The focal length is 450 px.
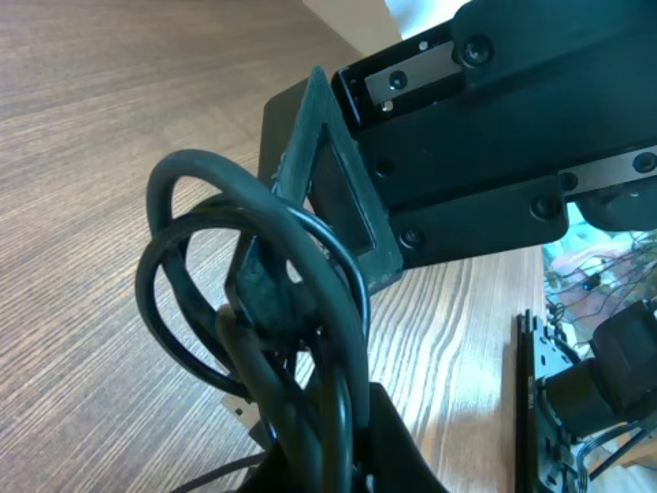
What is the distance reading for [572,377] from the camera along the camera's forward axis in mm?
414

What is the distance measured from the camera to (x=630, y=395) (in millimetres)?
353

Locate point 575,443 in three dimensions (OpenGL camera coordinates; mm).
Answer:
(242, -192, -420)

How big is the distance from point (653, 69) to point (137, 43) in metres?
0.495

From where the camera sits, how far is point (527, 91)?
0.111m

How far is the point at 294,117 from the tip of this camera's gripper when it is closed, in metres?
0.069

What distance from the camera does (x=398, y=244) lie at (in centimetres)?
14.4

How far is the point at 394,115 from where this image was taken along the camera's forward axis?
13.7 centimetres

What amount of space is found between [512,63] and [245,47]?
1.857 ft

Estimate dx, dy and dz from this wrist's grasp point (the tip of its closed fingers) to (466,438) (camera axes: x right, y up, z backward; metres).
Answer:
(0.119, -0.136, -0.291)

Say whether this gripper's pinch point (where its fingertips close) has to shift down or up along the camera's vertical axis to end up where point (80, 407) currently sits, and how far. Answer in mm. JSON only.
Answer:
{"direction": "down", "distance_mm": 52}

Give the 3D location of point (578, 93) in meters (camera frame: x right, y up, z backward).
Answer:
(0.062, 0.038, -0.107)

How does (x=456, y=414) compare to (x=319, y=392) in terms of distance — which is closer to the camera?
(x=319, y=392)

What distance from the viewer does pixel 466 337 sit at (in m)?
0.480

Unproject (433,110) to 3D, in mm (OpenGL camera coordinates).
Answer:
(30, 39, -126)

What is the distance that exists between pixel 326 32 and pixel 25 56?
0.561m

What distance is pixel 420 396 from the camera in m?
0.386

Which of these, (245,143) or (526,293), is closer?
(245,143)

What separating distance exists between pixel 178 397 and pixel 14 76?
11.24 inches

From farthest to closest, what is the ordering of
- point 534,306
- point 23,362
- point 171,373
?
1. point 534,306
2. point 171,373
3. point 23,362

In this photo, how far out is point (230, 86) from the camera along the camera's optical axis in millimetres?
521

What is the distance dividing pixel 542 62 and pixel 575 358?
0.519m

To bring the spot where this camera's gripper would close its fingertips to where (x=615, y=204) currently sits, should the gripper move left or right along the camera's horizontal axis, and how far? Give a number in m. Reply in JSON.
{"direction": "right", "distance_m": 0.076}

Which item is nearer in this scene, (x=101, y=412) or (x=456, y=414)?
(x=101, y=412)

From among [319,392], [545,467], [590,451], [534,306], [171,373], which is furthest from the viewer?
[534,306]

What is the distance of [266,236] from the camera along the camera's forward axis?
76mm

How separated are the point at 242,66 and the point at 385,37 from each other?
14.36 inches
